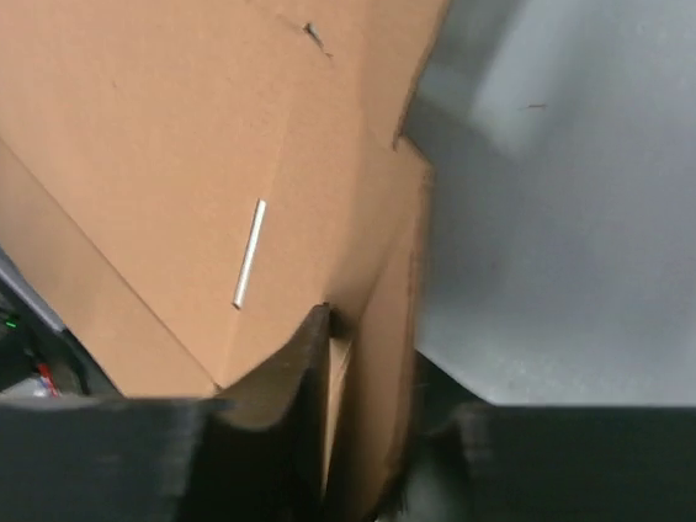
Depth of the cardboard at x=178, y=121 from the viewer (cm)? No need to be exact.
20

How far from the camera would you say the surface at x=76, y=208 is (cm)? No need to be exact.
29

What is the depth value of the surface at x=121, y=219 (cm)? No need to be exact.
26

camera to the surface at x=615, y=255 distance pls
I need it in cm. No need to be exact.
11

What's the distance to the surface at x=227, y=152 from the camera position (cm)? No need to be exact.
18

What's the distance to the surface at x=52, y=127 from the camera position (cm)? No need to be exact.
28

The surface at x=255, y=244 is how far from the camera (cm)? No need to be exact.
19

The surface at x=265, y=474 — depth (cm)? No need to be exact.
5

